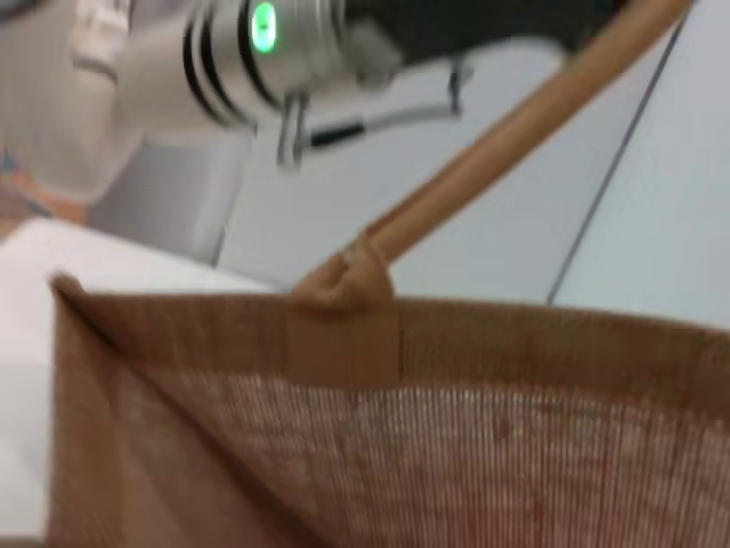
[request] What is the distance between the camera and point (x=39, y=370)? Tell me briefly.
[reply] Its depth is about 428 mm.
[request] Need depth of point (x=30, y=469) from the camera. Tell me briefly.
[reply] 350 mm, roughly.
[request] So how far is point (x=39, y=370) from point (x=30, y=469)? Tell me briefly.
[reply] Straight line: 94 mm.
